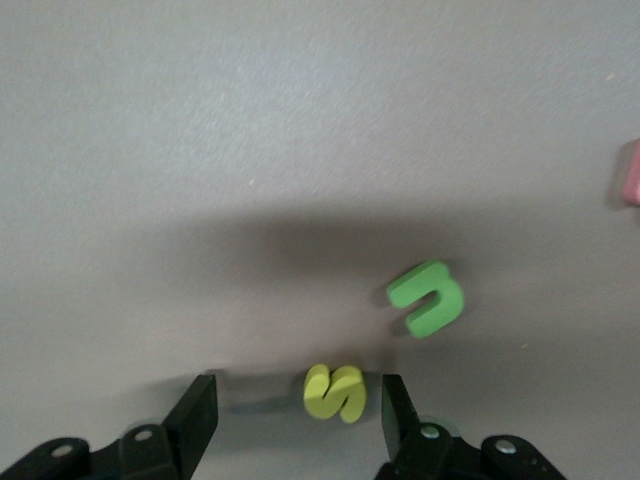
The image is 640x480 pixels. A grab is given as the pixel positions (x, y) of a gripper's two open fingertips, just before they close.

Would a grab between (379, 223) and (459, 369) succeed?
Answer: Yes

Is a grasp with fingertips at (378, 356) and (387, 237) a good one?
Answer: No

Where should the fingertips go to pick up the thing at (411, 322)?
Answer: [[374, 326], [477, 265]]

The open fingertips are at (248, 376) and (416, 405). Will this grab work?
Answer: Yes

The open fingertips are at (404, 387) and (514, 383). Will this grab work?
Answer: No

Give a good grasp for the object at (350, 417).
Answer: [[278, 392], [391, 391]]

